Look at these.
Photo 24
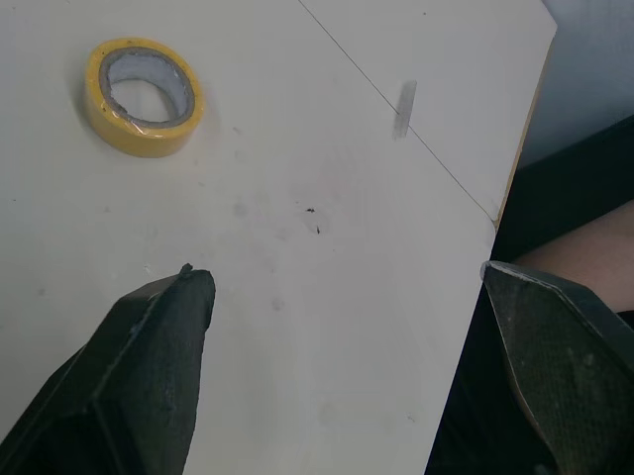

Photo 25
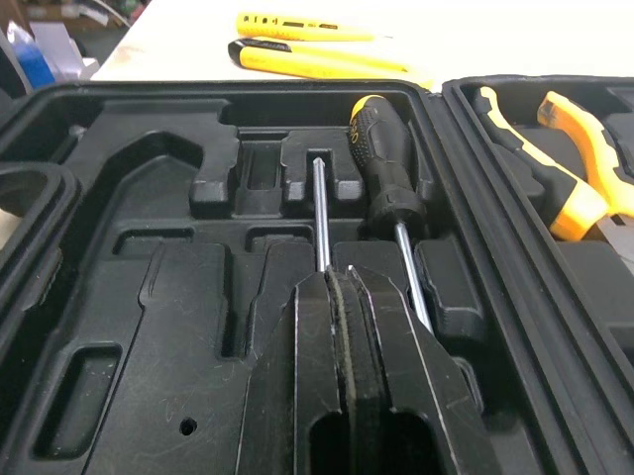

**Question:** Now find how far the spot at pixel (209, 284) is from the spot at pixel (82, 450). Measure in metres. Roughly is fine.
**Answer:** 0.05

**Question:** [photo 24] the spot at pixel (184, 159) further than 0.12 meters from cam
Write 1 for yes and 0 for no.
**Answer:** 1

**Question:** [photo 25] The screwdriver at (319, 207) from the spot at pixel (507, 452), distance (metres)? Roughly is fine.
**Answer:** 0.09

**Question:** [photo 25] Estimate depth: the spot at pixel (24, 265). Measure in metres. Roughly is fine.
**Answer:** 0.11

